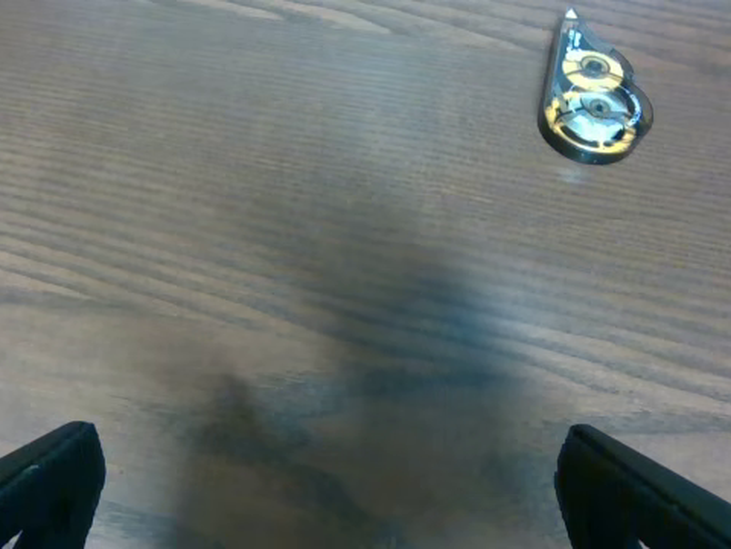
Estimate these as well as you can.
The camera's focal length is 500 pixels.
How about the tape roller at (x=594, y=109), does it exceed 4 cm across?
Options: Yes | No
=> Yes
